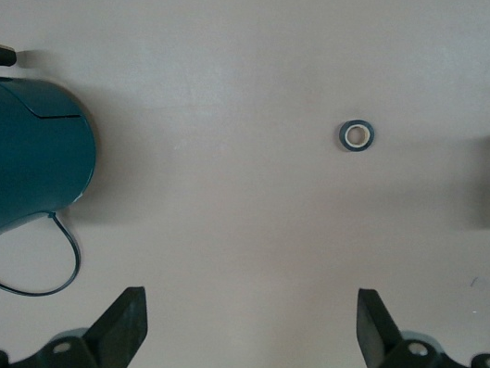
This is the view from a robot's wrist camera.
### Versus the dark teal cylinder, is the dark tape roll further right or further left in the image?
right

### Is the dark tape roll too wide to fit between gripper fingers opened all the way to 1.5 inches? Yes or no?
yes

